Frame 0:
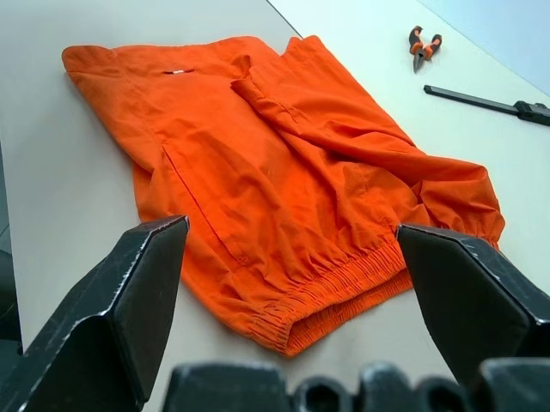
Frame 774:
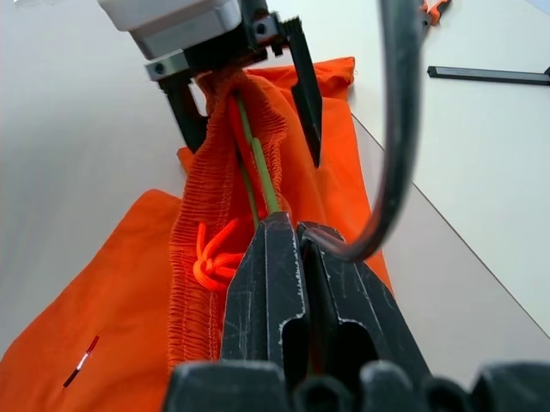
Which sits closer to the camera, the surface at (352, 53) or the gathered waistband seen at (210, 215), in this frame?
The gathered waistband seen at (210, 215).

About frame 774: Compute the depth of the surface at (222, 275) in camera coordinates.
Around 13.6 centimeters.

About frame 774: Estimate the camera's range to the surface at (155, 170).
Around 31.2 centimeters.

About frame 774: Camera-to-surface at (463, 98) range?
Around 39.1 centimeters.

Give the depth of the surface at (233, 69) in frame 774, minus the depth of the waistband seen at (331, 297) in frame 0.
-4.4 centimeters.

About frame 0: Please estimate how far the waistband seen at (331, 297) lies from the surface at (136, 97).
Around 25.0 centimeters.

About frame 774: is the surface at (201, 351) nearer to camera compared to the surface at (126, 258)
Yes.

